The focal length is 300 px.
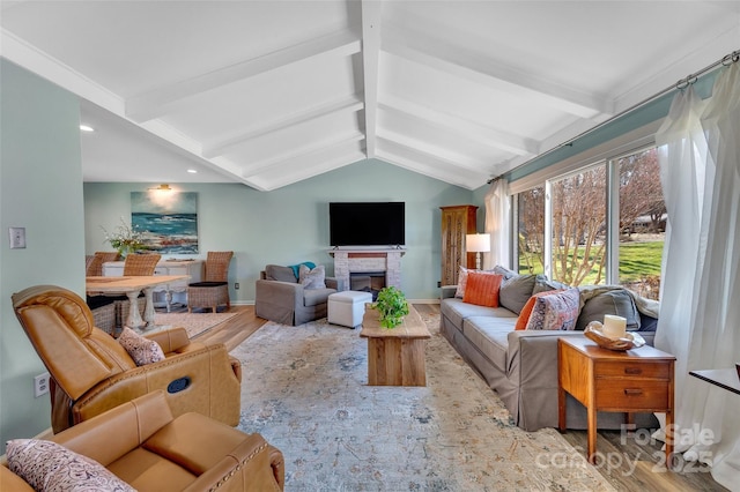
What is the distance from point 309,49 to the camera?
7.42 feet

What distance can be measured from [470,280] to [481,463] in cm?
236

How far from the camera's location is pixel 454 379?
266cm

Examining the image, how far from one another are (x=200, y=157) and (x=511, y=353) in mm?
3746

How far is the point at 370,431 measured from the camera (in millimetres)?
1935

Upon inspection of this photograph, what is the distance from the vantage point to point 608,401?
64.4 inches

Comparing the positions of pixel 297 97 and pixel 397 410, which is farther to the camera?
pixel 297 97

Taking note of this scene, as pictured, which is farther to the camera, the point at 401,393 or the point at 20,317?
the point at 401,393

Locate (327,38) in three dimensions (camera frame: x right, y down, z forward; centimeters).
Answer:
(-32, -156, 225)

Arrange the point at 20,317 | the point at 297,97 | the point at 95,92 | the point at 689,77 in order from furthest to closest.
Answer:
the point at 297,97
the point at 95,92
the point at 689,77
the point at 20,317

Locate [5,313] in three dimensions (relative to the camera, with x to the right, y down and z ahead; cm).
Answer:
(-202, 38, 166)

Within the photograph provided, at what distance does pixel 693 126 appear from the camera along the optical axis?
5.80 ft

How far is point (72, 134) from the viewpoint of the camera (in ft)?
6.63

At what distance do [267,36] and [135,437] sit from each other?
2.39 m

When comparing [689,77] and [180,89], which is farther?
[180,89]

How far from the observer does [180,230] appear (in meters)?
5.76

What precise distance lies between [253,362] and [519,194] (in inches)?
168

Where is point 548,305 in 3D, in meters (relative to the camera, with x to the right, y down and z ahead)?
(1.29, 0.43, 2.17)

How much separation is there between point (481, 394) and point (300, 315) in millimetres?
2725

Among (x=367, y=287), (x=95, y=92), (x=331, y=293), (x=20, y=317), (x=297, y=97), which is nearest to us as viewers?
(x=20, y=317)

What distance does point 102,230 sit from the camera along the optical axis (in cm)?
579

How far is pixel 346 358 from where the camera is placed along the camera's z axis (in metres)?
3.12

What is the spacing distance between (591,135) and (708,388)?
2.23 metres
